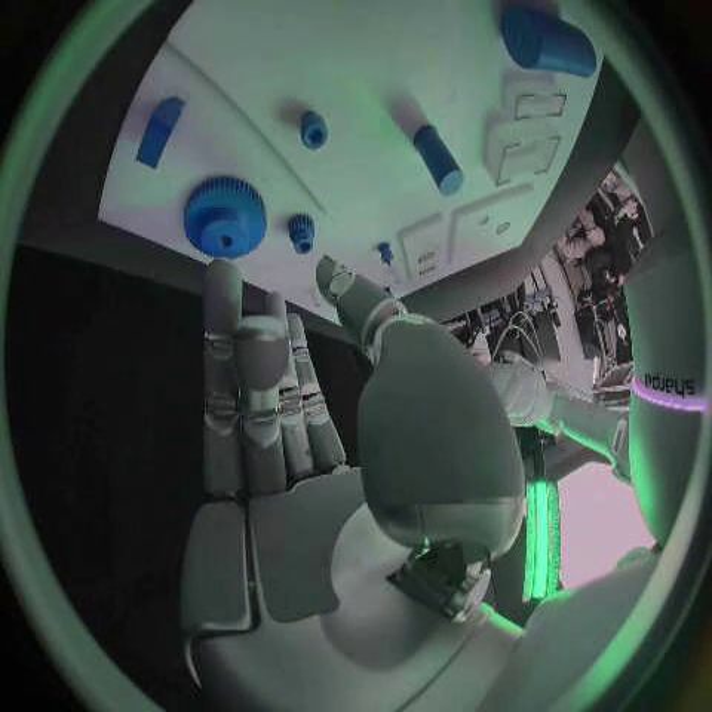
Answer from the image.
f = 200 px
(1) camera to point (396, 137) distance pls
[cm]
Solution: Approx. 9.9 cm
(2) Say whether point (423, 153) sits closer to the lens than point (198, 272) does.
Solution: Yes
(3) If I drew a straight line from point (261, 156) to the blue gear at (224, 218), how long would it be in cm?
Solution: Approx. 4.0 cm
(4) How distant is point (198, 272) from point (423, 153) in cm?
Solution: Approx. 22.2 cm
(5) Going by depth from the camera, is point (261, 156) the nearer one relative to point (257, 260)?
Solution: Yes
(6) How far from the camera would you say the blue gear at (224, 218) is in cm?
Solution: Approx. 10.4 cm
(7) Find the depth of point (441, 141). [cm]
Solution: Approx. 9.0 cm
